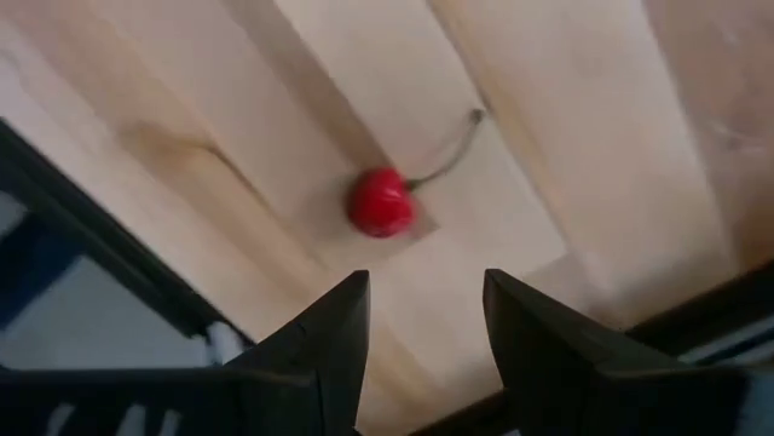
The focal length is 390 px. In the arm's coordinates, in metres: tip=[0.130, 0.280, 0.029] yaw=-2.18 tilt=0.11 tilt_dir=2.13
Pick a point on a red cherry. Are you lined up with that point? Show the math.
Red cherry: at (383, 201)
Spot straight below the gripper: (426, 223)
Offset right in the image ≈ -0.015 m
Offset up in the image ≈ 0.016 m
Image right, in the arm's axes = (cos(yaw), sin(yaw)) = (cos(-2.18), sin(-2.18)) = (-0.572, -0.820)
Image up, in the arm's axes = (-sin(yaw), cos(yaw)) = (0.820, -0.572)
Move = offset right × image right + offset up × image up = -0.015 × (-0.572, -0.820) + 0.016 × (0.820, -0.572) = (0.022, 0.003) m
Goal = tip + move = (0.130, 0.280) + (0.022, 0.003) = (0.152, 0.283) m
Distance to move = √(0.022² + 0.003²) = 0.022 m
Lined up (within 0.02 m)? 0.022 ≥ 0.02, so no
